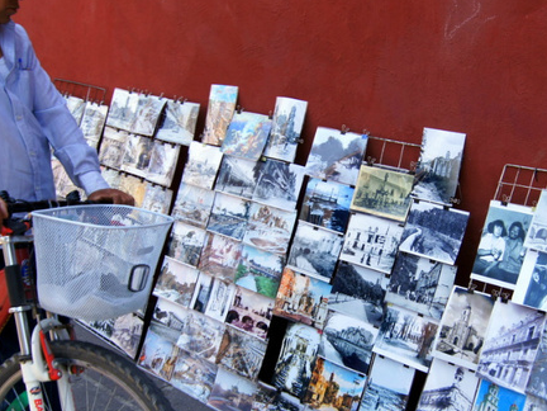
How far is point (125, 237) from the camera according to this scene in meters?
1.87

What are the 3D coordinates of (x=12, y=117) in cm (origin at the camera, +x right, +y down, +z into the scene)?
(-81, -27, 245)

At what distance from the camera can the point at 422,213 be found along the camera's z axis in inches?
108

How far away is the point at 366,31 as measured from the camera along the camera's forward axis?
3.05 meters

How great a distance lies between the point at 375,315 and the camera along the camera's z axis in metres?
2.83

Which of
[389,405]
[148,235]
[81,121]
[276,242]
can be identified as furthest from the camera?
[81,121]

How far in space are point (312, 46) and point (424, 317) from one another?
4.30 ft

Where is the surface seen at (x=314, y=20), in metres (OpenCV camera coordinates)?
(0.18, -0.80, 3.26)

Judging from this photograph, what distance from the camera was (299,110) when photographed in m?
3.30

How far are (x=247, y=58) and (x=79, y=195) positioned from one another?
1494 millimetres

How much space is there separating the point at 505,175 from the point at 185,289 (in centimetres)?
166

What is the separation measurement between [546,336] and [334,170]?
114 centimetres

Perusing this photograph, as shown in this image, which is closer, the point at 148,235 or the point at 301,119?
the point at 148,235

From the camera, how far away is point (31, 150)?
2488mm

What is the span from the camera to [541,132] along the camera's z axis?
100 inches

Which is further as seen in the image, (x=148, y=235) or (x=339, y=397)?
(x=339, y=397)

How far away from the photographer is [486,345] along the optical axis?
247 centimetres

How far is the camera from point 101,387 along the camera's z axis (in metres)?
2.23

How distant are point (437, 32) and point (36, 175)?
153 cm

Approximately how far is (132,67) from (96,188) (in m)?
1.92

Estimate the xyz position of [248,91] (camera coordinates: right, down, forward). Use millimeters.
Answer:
(-111, -536, 3587)

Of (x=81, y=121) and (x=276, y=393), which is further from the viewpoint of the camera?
(x=81, y=121)

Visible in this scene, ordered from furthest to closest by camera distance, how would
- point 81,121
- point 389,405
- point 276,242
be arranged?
point 81,121, point 276,242, point 389,405
